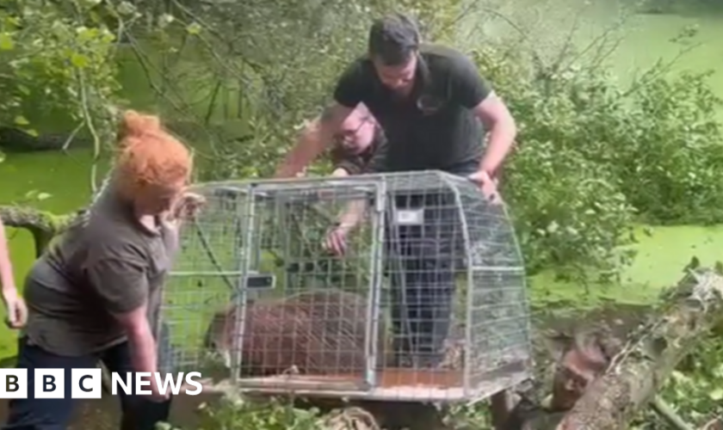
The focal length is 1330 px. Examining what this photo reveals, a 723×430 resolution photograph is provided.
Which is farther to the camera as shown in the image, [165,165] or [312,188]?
[312,188]

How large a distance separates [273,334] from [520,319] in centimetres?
58

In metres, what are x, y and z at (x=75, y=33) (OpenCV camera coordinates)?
(-0.76, -0.48, 3.55)

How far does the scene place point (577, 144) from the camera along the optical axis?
548 cm

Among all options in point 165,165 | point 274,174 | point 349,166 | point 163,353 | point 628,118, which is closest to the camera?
point 165,165

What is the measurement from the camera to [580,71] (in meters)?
6.14

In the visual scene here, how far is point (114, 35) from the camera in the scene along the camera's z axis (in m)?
4.06

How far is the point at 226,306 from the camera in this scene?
2.90 m

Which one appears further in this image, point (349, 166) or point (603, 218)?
point (603, 218)

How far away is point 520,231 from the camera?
16.2 ft

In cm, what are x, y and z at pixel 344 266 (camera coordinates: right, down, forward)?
(-4, 11, 292)

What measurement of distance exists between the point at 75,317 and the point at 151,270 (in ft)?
0.54

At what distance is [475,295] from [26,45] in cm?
161

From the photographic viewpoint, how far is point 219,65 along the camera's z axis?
16.7ft

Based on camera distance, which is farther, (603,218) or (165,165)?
(603,218)

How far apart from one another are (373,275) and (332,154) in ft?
2.47

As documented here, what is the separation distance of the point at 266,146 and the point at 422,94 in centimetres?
188

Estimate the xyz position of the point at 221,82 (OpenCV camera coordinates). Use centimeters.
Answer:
(-55, -53, 528)

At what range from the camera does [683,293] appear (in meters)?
2.76

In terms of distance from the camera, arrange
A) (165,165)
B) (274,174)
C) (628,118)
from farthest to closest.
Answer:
(628,118) > (274,174) > (165,165)

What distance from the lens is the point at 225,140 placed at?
16.6 feet

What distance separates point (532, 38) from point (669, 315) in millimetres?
3702

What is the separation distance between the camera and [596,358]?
272cm
